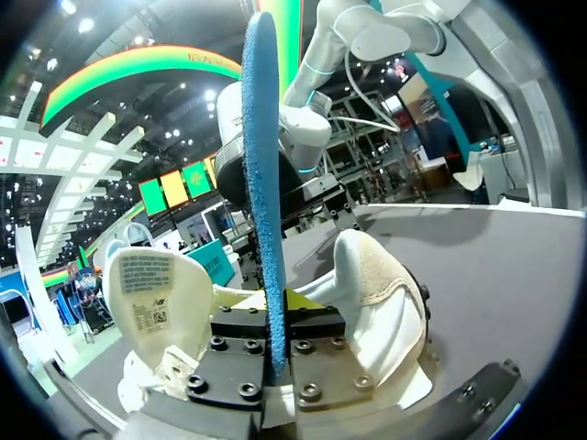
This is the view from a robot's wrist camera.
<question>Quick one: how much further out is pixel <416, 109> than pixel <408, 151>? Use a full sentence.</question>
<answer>The difference in camera distance, pixel <416, 109> minus pixel <408, 151>, is 3.3 feet.</answer>
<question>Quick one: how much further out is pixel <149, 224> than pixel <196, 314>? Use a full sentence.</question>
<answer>The difference in camera distance, pixel <149, 224> minus pixel <196, 314>, is 18.3 feet.</answer>
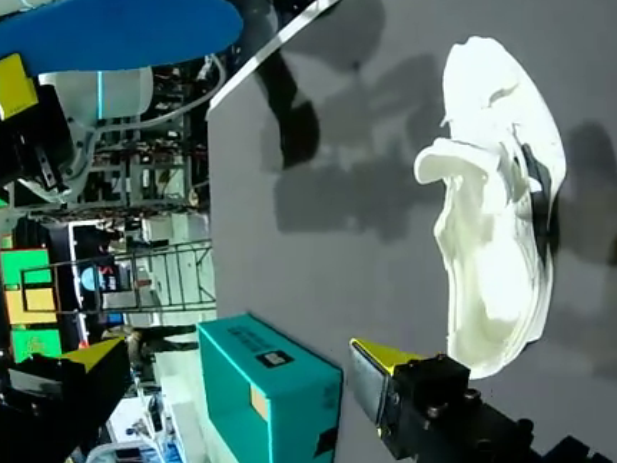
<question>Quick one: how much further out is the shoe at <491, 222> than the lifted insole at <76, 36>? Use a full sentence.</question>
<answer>The difference in camera distance, the shoe at <491, 222> minus the lifted insole at <76, 36>, is 0.3 feet.</answer>
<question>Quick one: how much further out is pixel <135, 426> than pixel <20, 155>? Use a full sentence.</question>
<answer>The difference in camera distance, pixel <135, 426> minus pixel <20, 155>, is 14.6 feet.</answer>
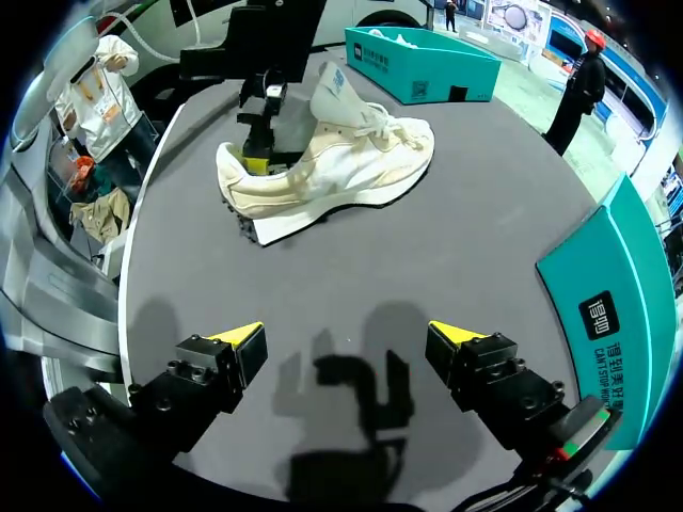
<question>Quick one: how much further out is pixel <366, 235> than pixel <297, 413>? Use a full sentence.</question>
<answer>The difference in camera distance, pixel <366, 235> minus pixel <297, 413>, is 0.3 feet.</answer>
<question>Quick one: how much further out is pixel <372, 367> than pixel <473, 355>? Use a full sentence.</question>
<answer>The difference in camera distance, pixel <372, 367> minus pixel <473, 355>, is 0.4 feet.</answer>
